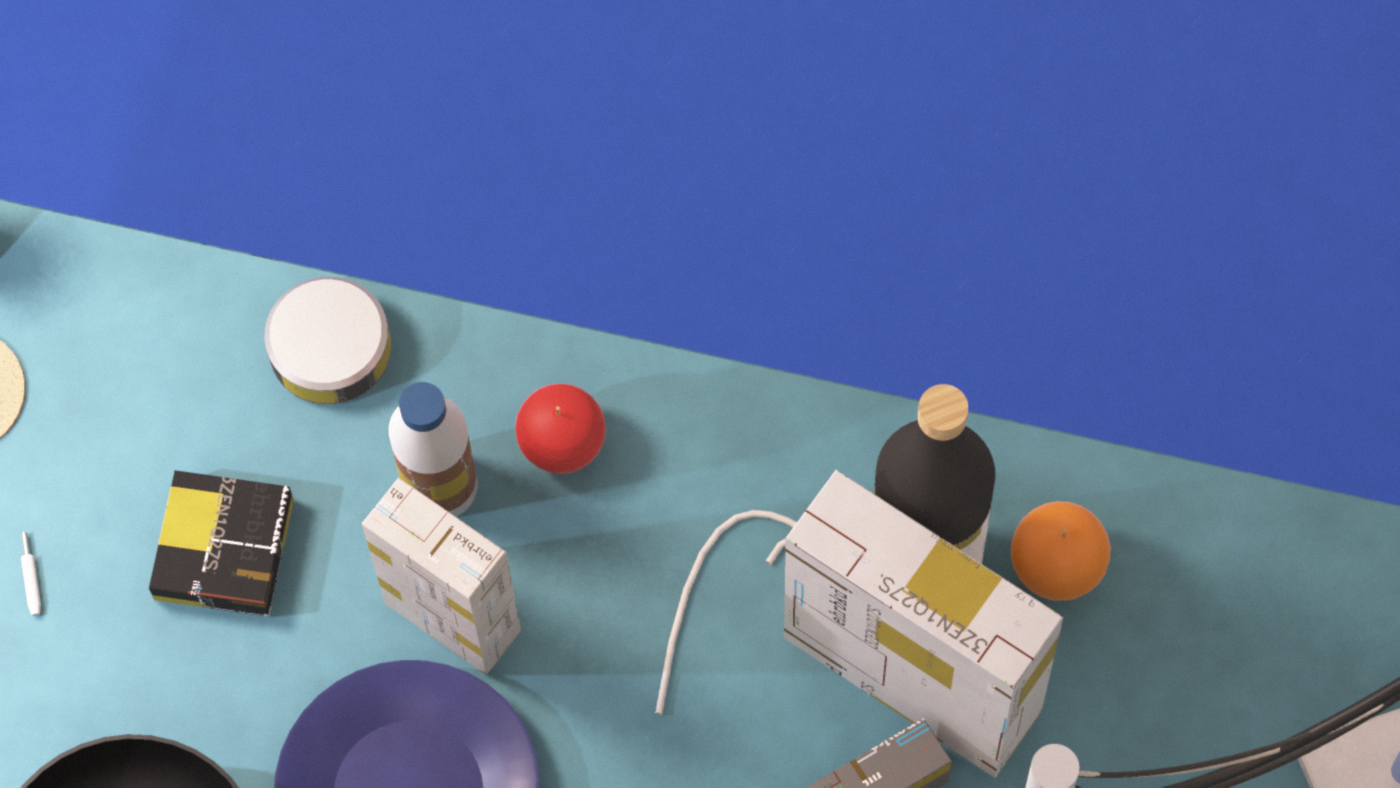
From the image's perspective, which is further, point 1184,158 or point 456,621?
point 1184,158

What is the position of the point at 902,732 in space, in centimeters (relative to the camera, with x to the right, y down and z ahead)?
(13.3, 22.2, 252.0)

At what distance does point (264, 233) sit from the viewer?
140.76 inches

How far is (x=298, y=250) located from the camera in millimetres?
3568

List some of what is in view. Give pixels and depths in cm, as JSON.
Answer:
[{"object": "plug", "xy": [30, 578], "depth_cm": 261.1}, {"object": "bottle", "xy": [433, 447], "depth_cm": 252.0}]

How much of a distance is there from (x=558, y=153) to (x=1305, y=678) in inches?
48.30

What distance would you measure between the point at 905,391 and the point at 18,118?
87.6 cm

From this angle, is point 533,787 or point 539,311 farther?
point 539,311

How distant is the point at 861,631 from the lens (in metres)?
2.471

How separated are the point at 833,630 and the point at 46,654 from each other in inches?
21.15

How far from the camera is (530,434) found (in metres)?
2.601

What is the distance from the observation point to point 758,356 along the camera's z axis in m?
3.522

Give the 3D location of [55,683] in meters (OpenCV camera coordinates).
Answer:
(-0.434, 0.195, 2.592)

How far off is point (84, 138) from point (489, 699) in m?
1.220

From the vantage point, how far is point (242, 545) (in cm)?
259.8

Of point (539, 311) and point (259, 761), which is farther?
point (539, 311)

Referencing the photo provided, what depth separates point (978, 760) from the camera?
2.547 meters

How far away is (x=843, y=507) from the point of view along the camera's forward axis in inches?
95.02
